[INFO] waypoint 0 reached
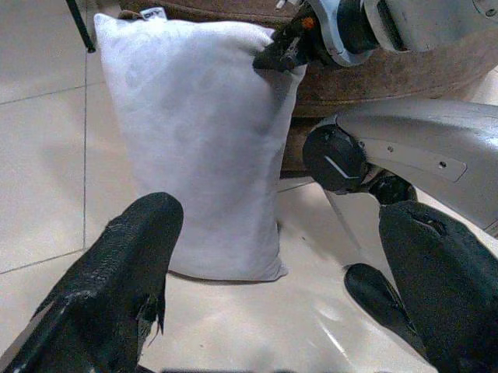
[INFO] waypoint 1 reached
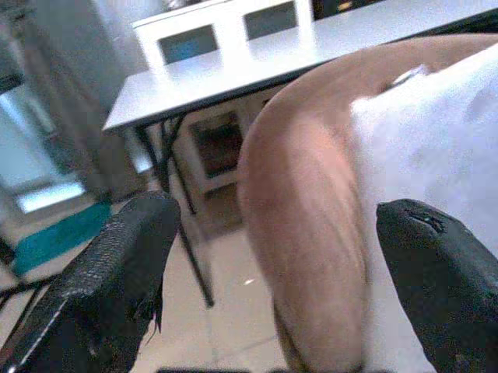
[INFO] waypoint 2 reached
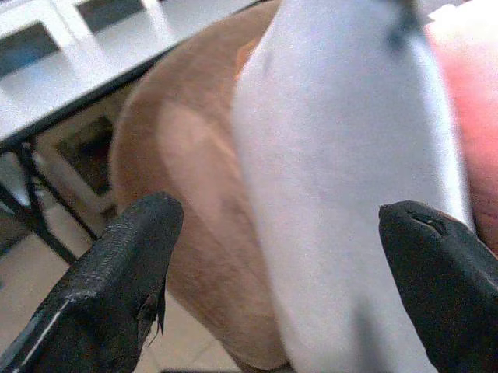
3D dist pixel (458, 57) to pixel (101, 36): 1.011 meters
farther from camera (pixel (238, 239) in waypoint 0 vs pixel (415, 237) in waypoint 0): pixel (238, 239) in waypoint 0
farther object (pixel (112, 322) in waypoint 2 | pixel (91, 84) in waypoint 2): pixel (91, 84) in waypoint 2
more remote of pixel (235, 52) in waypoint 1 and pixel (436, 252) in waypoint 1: pixel (235, 52) in waypoint 1
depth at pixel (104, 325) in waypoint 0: 0.061 meters
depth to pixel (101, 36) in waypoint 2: 1.010 meters
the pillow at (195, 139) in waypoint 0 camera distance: 0.384 meters
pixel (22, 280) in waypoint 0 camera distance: 0.578 meters
